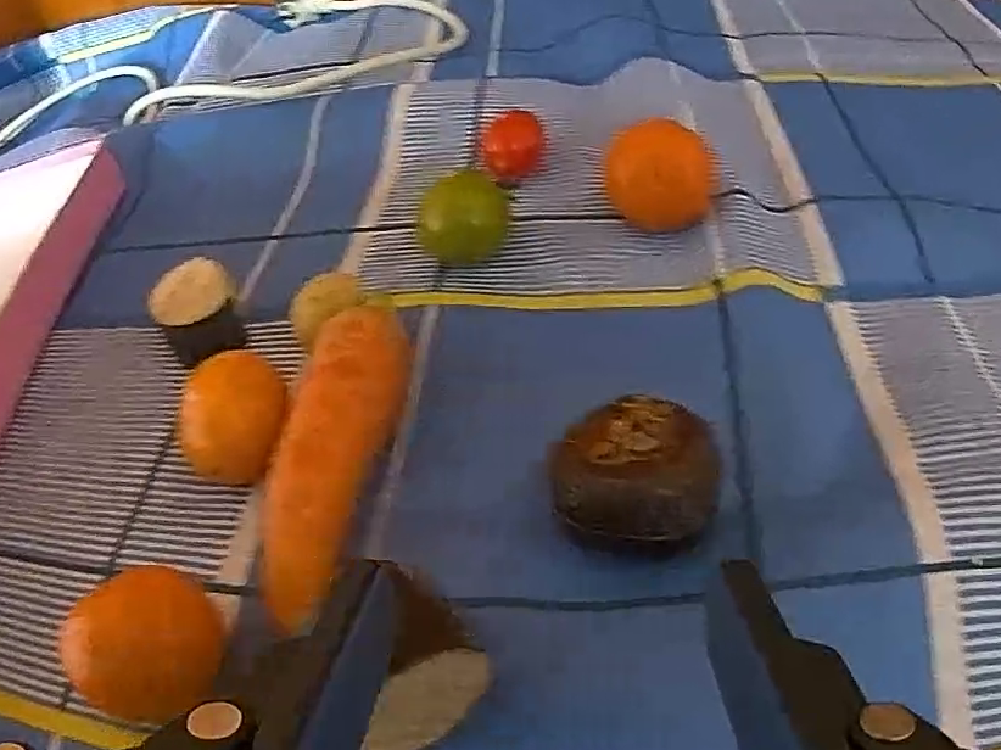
1. A shout from the camera bounces off each object. Which of the red tomato at (513, 144) or the dark round fruit at (635, 470) sends its echo back quicker?
the dark round fruit
2. To bring the yellowish fruit at (328, 300) horizontally closer to the red tomato at (513, 144), is moving it rightward in the image the wrong way?
no
3. If a second camera were placed far out along the first camera's view direction, facing back at it, which object would it see as more distant, the green fruit at (464, 217) or the dark round fruit at (635, 470)?
the dark round fruit
4. If a robot cleared objects in order of distance from the camera, farthest first, would the carrot be cleared before the red tomato at (513, 144)?
no
5. A graduated filter darkens the photo progressively toward its top edge. Which of the green fruit at (464, 217) or the carrot gets darkened more?
the green fruit
6. If I poke the right side of the yellowish fruit at (328, 300), as seen in the image, does it move closer to the dark round fruit at (635, 470)?
no
